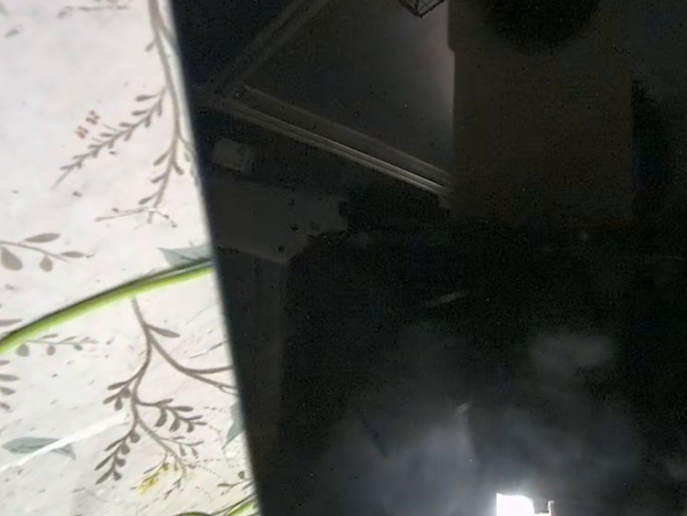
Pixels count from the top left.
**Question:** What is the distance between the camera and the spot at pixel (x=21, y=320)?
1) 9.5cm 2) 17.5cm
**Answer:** 2)

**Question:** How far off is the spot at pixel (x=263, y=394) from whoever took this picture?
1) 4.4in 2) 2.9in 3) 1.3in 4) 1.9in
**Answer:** 2)

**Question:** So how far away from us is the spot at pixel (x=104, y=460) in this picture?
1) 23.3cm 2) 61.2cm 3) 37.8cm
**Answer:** 1)

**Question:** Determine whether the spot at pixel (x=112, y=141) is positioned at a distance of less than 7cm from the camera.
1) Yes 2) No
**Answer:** 2)

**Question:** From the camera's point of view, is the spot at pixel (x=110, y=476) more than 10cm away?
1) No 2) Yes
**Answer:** 2)

